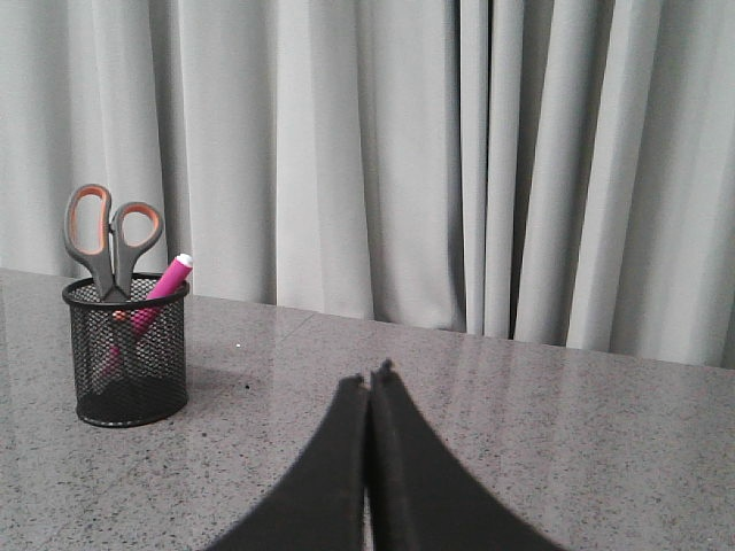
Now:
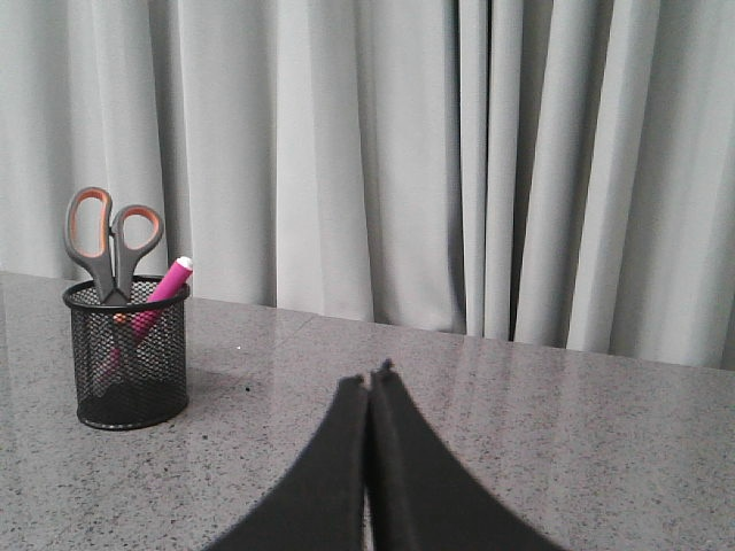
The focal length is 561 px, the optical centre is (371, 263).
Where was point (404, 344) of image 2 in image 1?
[404, 342]
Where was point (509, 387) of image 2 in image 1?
[509, 385]
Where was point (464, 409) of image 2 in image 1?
[464, 407]
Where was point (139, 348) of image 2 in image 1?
[138, 345]
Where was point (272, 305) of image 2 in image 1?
[272, 303]
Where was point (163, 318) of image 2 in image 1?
[163, 315]
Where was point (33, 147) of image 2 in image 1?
[33, 144]
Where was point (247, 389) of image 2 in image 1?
[246, 387]
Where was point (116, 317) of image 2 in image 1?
[115, 314]
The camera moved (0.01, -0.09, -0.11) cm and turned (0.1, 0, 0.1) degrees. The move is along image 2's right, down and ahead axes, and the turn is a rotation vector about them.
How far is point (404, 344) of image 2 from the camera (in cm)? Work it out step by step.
In image 1: (404, 342)
Lens distortion: small
With the camera's turn undone = (404, 342) rotated by (-0.1, 0, -0.1) degrees = (404, 343)
Parallax in y = 343 - 344 = -1 px, too small to triangulate
Depth by eye ≈ 62.5 cm
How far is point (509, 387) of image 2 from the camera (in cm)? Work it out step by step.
In image 1: (509, 385)
Lens distortion: small
With the camera's turn undone = (509, 385) rotated by (-0.1, 0, -0.1) degrees = (509, 386)
Parallax in y = 386 - 387 = -1 px, too small to triangulate
Depth by eye ≈ 53.4 cm
